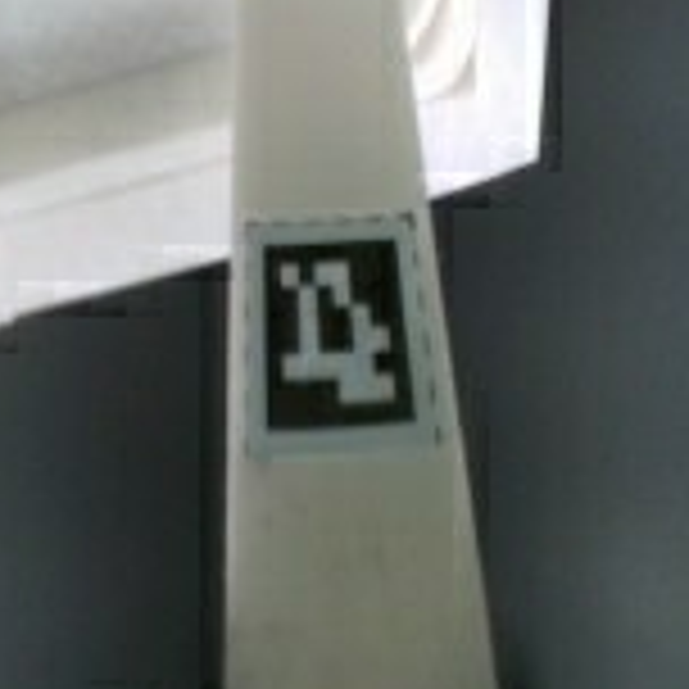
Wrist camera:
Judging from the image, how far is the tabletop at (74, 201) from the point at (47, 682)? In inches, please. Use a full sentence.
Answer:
The segment joining the tabletop at (74, 201) and the point at (47, 682) has a length of 7.7 inches.
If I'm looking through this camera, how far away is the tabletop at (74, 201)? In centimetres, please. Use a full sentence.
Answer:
The tabletop at (74, 201) lies at roughly 22.0 centimetres from the camera.
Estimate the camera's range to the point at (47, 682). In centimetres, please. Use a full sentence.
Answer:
The estimated depth of the point at (47, 682) from the camera is 35.7 centimetres.
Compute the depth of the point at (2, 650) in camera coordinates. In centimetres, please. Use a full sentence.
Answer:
The distance between the lens and the point at (2, 650) is 34.3 centimetres.
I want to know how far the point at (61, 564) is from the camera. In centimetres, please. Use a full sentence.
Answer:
Measured from the camera, the point at (61, 564) is 32.3 centimetres away.
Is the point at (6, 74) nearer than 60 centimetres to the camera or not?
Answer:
yes
